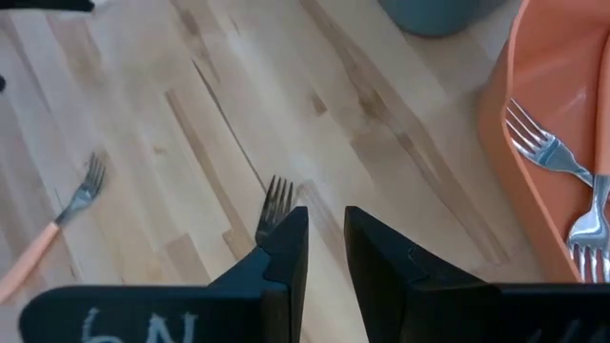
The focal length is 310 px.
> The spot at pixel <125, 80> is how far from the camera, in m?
roughly 0.330 meters
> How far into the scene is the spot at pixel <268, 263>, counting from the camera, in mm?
roughly 66 millimeters
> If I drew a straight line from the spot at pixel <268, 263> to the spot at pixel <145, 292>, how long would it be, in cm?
roughly 3.3 centimeters
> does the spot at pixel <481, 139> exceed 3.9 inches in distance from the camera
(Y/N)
Y
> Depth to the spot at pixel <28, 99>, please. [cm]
roughly 35.9 centimeters
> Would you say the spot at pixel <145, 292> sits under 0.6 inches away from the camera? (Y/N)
N
